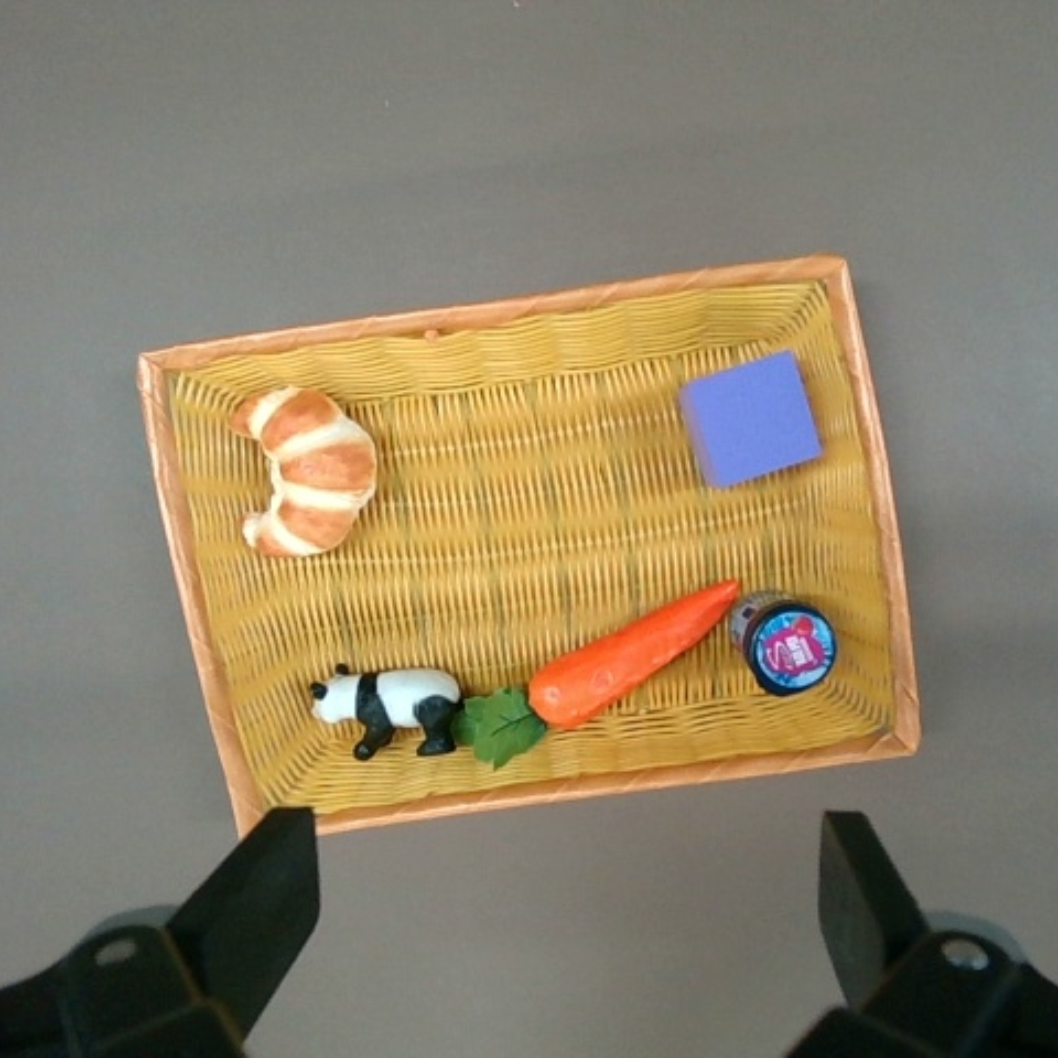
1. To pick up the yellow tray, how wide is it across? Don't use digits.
twenty-eight centimetres
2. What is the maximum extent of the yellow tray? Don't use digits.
forty centimetres
